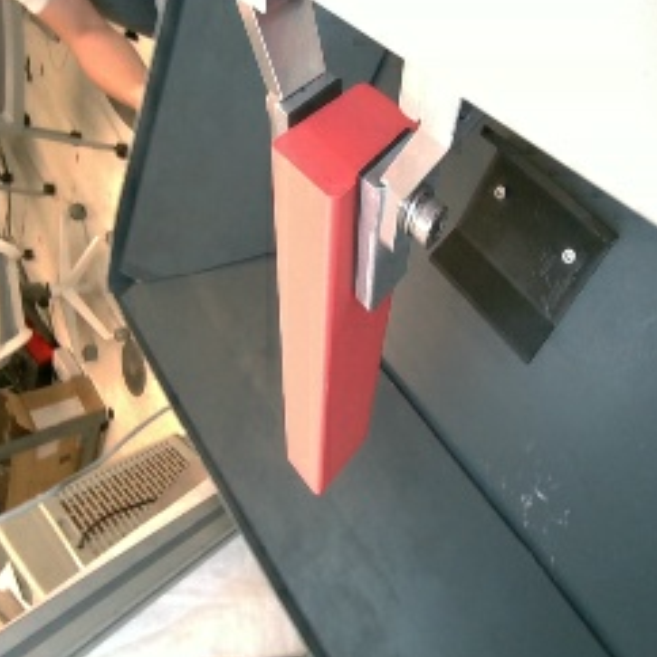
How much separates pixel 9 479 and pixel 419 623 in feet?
8.082

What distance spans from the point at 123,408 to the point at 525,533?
2.309 metres

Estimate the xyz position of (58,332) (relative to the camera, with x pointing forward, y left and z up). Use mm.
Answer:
(2719, 1761, -20)

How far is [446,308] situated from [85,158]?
7.841 ft

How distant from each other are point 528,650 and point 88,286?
96.50 inches

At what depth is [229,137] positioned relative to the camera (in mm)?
492

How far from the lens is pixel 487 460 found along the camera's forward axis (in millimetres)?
452

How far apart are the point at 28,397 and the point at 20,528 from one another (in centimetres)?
142.6

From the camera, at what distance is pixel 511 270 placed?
16.16 inches

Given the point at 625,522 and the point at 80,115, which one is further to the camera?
the point at 80,115

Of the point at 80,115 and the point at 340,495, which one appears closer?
the point at 340,495

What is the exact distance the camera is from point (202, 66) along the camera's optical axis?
45.7 centimetres

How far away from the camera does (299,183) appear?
112mm

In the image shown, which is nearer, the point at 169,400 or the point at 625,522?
the point at 625,522

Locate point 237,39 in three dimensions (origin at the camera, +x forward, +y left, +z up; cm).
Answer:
(44.7, 9.7, 23.1)

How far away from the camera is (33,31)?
242.3cm

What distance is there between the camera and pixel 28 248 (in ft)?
9.311

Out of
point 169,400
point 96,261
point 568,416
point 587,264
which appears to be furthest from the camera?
point 96,261

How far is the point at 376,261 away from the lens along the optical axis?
12.3 cm

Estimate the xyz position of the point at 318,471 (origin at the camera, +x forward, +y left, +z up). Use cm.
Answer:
(20.3, 0.5, -5.1)

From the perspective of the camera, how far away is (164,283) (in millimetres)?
567

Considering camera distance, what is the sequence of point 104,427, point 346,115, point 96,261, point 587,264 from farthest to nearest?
point 104,427, point 96,261, point 587,264, point 346,115

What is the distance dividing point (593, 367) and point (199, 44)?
46.1cm
